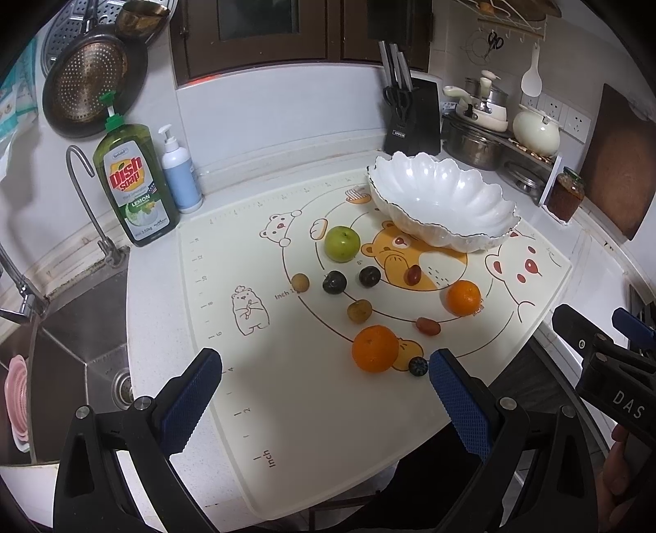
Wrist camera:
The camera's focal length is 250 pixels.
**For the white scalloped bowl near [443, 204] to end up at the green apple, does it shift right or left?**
left

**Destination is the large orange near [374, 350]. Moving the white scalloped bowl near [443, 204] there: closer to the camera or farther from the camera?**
closer

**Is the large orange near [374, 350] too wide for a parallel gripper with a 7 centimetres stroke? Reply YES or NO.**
NO

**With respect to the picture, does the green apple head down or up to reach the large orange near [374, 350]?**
down

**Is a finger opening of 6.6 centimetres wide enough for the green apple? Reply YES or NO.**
YES

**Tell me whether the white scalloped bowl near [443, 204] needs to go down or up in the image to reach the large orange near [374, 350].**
down

